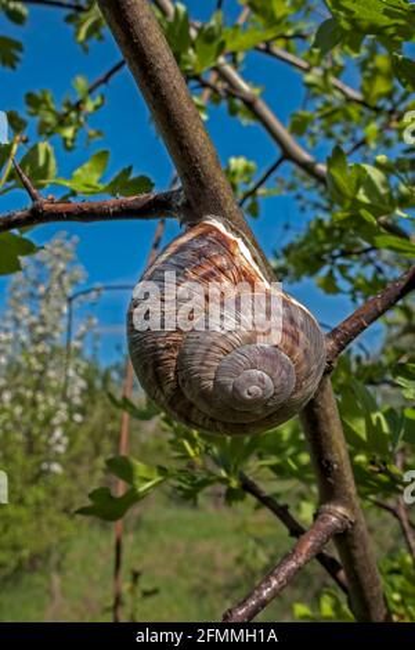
Q: In this picture, how far from the camera is the green leaf near <132, 495>? Report lengths in cm.
A: 27.2
Q: In this picture, how far from the camera is the snail shell near <230, 350>? Report lengths in cm.
A: 21.3
Q: In this picture, how far from the camera is the thick branch near <346, 495>? Report lengths in cm.
A: 22.6
